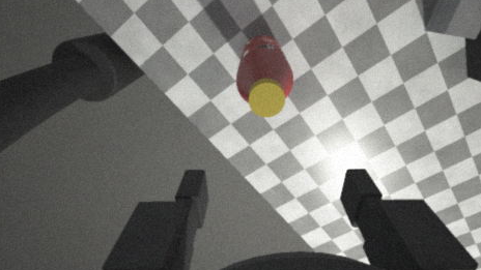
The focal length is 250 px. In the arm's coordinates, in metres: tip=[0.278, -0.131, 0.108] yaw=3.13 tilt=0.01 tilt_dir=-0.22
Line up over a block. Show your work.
Block: at (459, 17)
Where the gripper would land: (267, 108)
Offset right in the image: about 0.236 m
Offset up in the image: about 0.061 m
Image right, in the arm's axes = (cos(yaw), sin(yaw)) = (cos(3.13), sin(3.13)) = (-1.000, 0.012)
Image up, in the arm's axes = (-sin(yaw), cos(yaw)) = (-0.012, -1.000)
Move = offset right * image right + offset up * image up = 0.236 * (-1.000, 0.012) + 0.061 * (-0.012, -1.000) = (-0.237, -0.058) m
New position = tip + move = (0.278, -0.131) + (-0.237, -0.058) = (0.041, -0.189) m
Length of the move = sqrt((-0.237)^2 + (-0.058)^2) = 0.244 m
Lined up to begin with (within 0.02 m)? 0.244 >= 0.02, so no
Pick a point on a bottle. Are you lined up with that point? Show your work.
Bottle: at (264, 67)
Where the gripper would land: (267, 108)
Offset right in the image: about -0.001 m
Offset up in the image: about 0.026 m
Image right, in the arm's axes = (cos(yaw), sin(yaw)) = (cos(3.13), sin(3.13)) = (-1.000, 0.012)
Image up, in the arm's axes = (-sin(yaw), cos(yaw)) = (-0.012, -1.000)
Move = offset right * image right + offset up * image up = -0.001 * (-1.000, 0.012) + 0.026 * (-0.012, -1.000) = (0.001, -0.026) m
New position = tip + move = (0.278, -0.131) + (0.001, -0.026) = (0.279, -0.157) m
Length of the move = sqrt(0.001^2 + (-0.026)^2) = 0.026 m
Lined up (within 0.02 m)? 0.026 >= 0.02, so no
